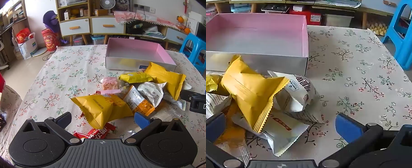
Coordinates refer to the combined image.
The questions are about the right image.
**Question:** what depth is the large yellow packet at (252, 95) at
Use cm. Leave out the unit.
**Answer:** 18.7

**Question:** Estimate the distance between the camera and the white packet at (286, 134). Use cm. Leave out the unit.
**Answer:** 20.7

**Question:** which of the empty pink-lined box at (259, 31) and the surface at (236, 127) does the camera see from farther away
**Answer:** empty pink-lined box at (259, 31)

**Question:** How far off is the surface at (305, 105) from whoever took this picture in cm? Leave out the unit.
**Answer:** 18.8

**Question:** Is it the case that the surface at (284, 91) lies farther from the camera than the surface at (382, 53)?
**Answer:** Nope

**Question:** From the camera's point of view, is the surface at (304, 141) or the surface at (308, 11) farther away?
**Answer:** surface at (308, 11)

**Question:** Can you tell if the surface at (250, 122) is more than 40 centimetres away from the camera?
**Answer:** Nope

